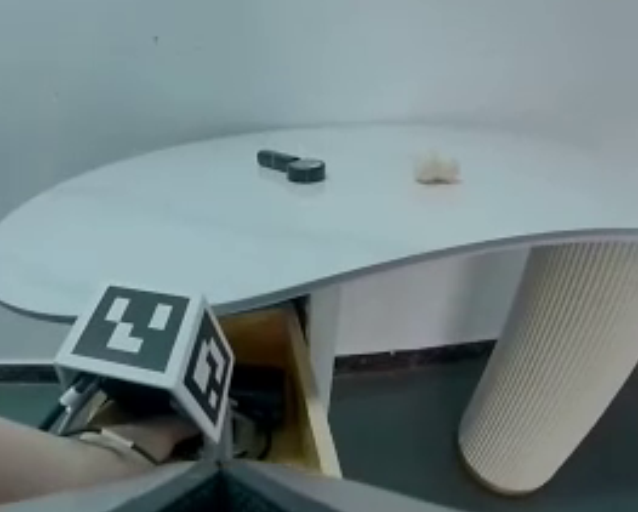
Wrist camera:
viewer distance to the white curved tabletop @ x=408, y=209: 38.6cm
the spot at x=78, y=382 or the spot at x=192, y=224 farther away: The spot at x=192, y=224
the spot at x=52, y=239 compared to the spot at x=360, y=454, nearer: The spot at x=52, y=239
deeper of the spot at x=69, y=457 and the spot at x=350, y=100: The spot at x=350, y=100
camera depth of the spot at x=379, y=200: 41.1cm
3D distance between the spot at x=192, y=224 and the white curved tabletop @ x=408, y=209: 22.1cm
